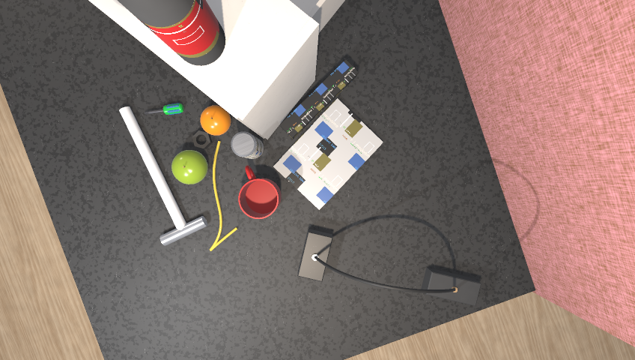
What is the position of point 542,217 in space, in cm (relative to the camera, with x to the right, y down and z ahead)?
(47.9, 7.9, 79.3)

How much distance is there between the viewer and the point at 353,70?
0.868 meters

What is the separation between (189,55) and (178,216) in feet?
1.570

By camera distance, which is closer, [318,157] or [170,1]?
[170,1]

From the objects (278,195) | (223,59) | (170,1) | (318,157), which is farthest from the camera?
(318,157)

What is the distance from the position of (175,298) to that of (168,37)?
67.9 centimetres

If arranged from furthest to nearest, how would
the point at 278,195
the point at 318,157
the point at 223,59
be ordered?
the point at 318,157, the point at 278,195, the point at 223,59

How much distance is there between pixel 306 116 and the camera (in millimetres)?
868

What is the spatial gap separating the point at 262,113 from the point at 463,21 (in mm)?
518

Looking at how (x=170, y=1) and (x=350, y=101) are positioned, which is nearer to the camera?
(x=170, y=1)

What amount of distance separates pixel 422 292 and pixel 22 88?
1007 millimetres

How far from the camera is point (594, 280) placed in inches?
27.44

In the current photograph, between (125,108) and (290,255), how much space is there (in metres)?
0.522

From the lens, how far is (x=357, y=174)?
2.997 ft

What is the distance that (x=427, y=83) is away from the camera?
2.993ft

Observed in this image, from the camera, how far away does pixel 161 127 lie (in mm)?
899

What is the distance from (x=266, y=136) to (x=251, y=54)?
12.33 inches

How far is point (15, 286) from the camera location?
68.27 inches

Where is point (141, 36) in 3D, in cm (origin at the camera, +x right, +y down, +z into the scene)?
(-26.1, -21.3, 55.3)

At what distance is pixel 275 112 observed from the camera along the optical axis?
748 mm

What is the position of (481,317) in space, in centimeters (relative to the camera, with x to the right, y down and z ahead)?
(79.1, 66.2, 179.2)

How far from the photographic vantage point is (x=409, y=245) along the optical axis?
0.921m

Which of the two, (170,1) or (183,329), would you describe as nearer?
(170,1)
